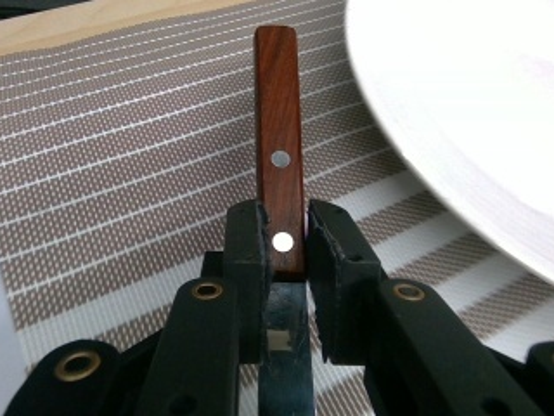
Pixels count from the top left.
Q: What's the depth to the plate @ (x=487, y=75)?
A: 18 cm or so.
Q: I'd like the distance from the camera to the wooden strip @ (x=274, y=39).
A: The camera is 13 cm from the wooden strip @ (x=274, y=39).
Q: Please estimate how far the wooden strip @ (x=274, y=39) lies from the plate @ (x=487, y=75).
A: The distance is about 12 cm.
